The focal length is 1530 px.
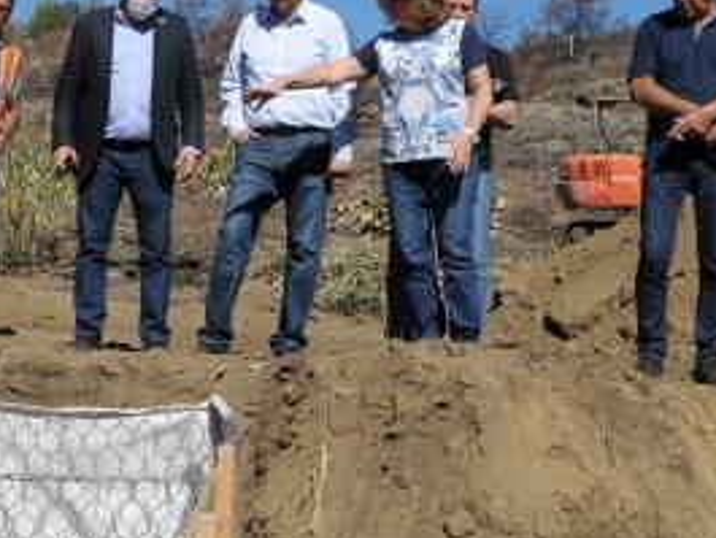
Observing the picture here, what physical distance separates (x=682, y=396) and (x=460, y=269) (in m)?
0.91

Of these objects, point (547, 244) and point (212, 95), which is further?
point (212, 95)

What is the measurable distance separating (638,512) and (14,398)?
2271mm

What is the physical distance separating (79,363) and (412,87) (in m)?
1.60

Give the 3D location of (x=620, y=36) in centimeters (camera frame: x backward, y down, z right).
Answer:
(-2391, -360, 403)

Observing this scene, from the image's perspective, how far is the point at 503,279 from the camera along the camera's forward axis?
9437 mm

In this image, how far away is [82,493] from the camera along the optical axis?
5580 mm

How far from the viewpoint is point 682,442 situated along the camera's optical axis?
5.15 metres

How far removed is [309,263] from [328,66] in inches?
29.0

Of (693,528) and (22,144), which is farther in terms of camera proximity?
(22,144)

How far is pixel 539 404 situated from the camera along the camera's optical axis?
16.9ft

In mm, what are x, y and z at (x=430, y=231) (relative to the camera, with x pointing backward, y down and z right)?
(-5677, -142, 265)

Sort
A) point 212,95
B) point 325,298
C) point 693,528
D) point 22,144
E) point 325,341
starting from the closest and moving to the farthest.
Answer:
point 693,528
point 325,341
point 325,298
point 22,144
point 212,95

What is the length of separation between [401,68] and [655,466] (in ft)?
5.46

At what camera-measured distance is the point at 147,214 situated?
5807 mm

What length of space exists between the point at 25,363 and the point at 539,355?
1.89m

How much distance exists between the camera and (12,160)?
1172 cm

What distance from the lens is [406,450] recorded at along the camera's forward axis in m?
5.10

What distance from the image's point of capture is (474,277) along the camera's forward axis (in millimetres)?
5701

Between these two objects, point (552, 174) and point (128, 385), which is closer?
point (128, 385)

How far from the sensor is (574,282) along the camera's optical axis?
8.91m

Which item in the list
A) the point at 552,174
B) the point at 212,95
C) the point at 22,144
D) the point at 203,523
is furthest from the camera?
the point at 212,95

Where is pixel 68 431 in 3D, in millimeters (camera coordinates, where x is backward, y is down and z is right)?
(-5458, 583, -1039)
